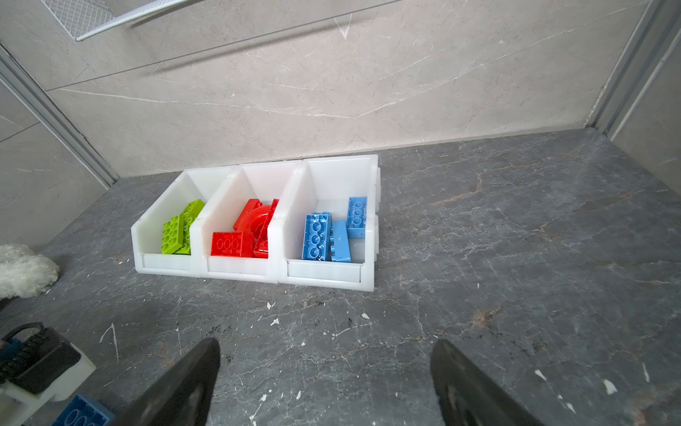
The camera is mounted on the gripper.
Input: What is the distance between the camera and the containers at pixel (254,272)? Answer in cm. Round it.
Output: 31 cm
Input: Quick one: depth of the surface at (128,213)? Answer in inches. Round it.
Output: 22 in
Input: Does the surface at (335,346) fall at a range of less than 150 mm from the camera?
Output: no
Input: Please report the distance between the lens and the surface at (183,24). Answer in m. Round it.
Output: 0.44 m
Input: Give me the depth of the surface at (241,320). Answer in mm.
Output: 308 mm
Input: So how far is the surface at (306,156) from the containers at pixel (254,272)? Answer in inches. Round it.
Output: 14 in
